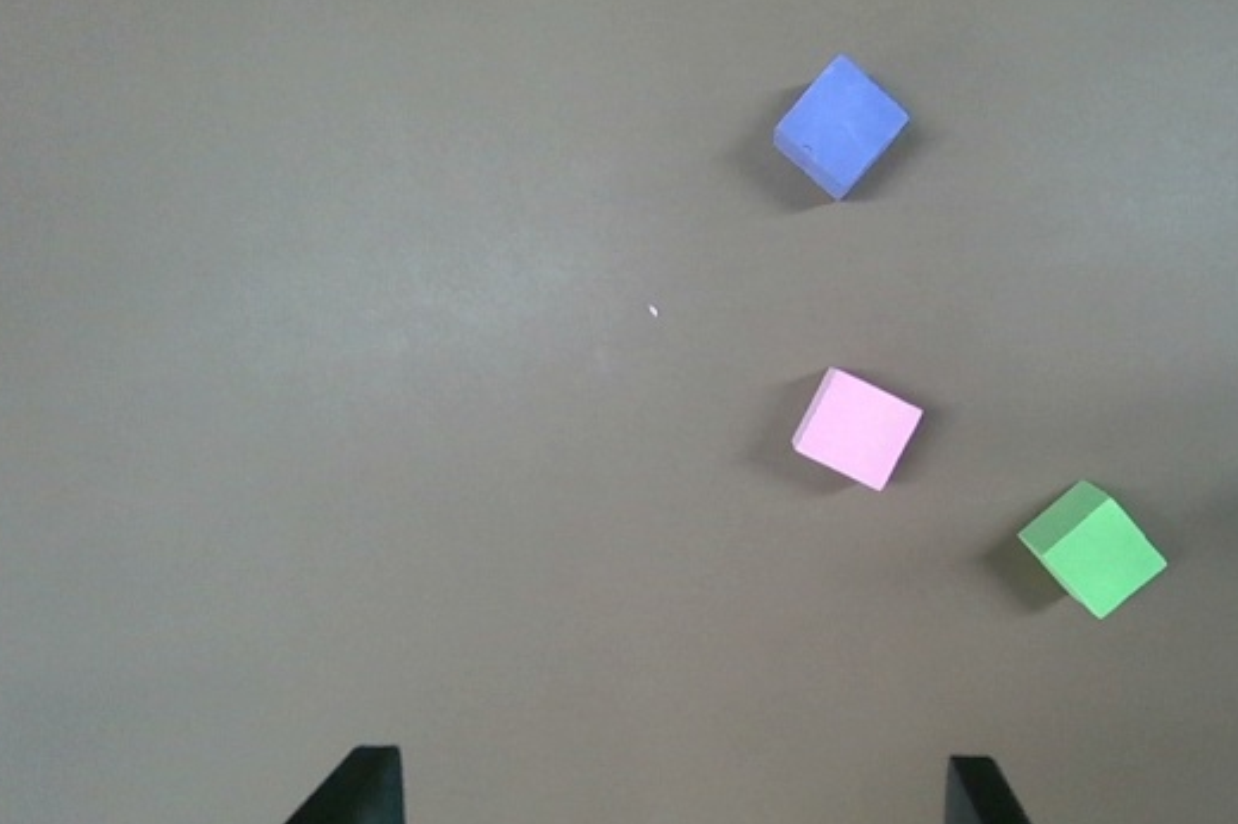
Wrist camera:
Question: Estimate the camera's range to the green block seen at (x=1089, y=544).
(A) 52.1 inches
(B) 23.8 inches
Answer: (B) 23.8 inches

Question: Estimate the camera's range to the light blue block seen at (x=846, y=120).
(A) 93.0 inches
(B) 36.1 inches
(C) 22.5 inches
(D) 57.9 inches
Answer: (C) 22.5 inches

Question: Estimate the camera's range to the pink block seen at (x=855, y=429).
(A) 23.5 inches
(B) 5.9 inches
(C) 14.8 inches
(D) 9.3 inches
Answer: (A) 23.5 inches

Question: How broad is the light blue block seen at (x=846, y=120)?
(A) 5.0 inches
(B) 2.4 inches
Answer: (B) 2.4 inches

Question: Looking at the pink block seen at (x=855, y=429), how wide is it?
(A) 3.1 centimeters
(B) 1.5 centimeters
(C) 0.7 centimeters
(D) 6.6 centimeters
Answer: (D) 6.6 centimeters

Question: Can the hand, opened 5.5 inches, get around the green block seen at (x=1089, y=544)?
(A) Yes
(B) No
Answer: (A) Yes

